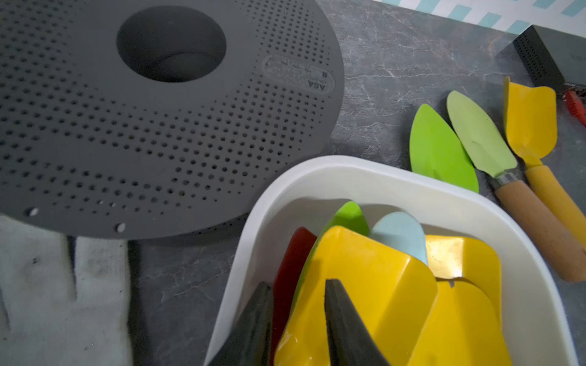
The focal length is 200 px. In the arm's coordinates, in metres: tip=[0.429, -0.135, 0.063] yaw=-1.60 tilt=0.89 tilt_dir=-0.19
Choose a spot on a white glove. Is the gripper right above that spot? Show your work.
White glove: pixel (64, 313)
Spot straight below the gripper: (296, 292)
Offset right in the picture ≈ -0.119 m
Offset up in the picture ≈ -0.010 m
Picture right, in the arm's axes = (cos(yaw), sin(yaw)) = (cos(-1.60), sin(-1.60)) = (-0.029, -1.000)
Picture up, in the arm's axes = (-sin(yaw), cos(yaw)) = (1.000, -0.029)
Move = offset right · picture right + offset up · picture up = -0.119 · (-0.029, -1.000) + (-0.010) · (1.000, -0.029) = (-0.007, 0.119) m
Target = tip + move = (0.429, -0.135) + (-0.007, 0.119) = (0.422, -0.016) m
Length of the move = √((-0.007)² + 0.119²) = 0.119 m
Lined up (within 0.02 m)? 0.119 ≥ 0.02, so no
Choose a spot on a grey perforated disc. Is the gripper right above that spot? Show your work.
Grey perforated disc: pixel (163, 102)
Spot straight below the gripper: (296, 292)
Offset right in the picture ≈ -0.069 m
Offset up in the picture ≈ 0.078 m
Picture right, in the arm's axes = (cos(yaw), sin(yaw)) = (cos(-1.60), sin(-1.60)) = (-0.029, -1.000)
Picture up, in the arm's axes = (-sin(yaw), cos(yaw)) = (1.000, -0.029)
Move = offset right · picture right + offset up · picture up = -0.069 · (-0.029, -1.000) + 0.078 · (1.000, -0.029) = (0.080, 0.067) m
Target = tip + move = (0.429, -0.135) + (0.080, 0.067) = (0.509, -0.068) m
Length of the move = √(0.080² + 0.067²) = 0.104 m
Lined up (within 0.02 m)? 0.104 ≥ 0.02, so no
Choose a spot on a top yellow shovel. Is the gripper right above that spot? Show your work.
Top yellow shovel: pixel (529, 103)
Spot straight below the gripper: (296, 292)
Offset right in the picture ≈ 0.284 m
Offset up in the picture ≈ 0.177 m
Picture right, in the arm's axes = (cos(yaw), sin(yaw)) = (cos(-1.60), sin(-1.60)) = (-0.029, -1.000)
Picture up, in the arm's axes = (-sin(yaw), cos(yaw)) = (1.000, -0.029)
Move = offset right · picture right + offset up · picture up = 0.284 · (-0.029, -1.000) + 0.177 · (1.000, -0.029) = (0.169, -0.289) m
Target = tip + move = (0.429, -0.135) + (0.169, -0.289) = (0.598, -0.424) m
Length of the move = √(0.169² + (-0.289)²) = 0.335 m
Lined up (within 0.02 m)? 0.335 ≥ 0.02, so no
